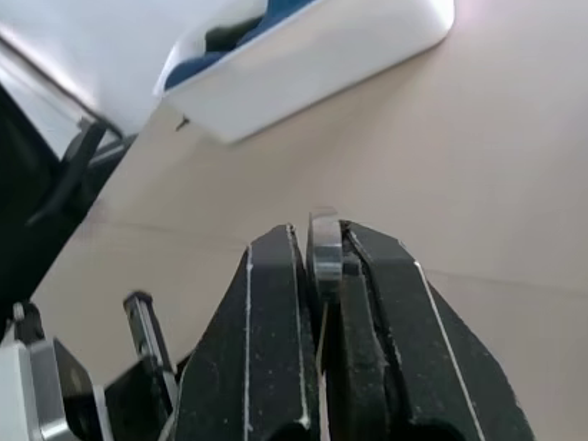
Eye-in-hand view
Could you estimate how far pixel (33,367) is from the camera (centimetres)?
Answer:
Depth: 22.6 cm.
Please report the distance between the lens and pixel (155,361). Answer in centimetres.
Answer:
It's about 27.0 cm away.
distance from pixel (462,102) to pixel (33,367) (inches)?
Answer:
That's roughly 11.6 in.
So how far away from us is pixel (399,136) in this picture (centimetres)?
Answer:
Its depth is about 39.1 cm.
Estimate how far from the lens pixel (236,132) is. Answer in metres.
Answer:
About 0.520 m.
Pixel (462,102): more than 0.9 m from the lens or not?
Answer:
No.
